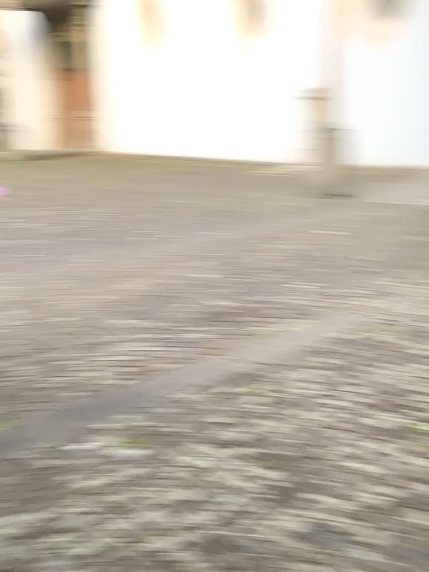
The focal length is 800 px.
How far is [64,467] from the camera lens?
11.2ft

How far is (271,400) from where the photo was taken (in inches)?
160

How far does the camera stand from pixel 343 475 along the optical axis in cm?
321

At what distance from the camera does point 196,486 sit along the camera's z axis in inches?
125

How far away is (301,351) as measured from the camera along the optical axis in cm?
480

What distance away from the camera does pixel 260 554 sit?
267cm

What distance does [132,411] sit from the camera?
13.3 feet

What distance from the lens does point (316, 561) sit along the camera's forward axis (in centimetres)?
260

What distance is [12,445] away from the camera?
3.68 meters
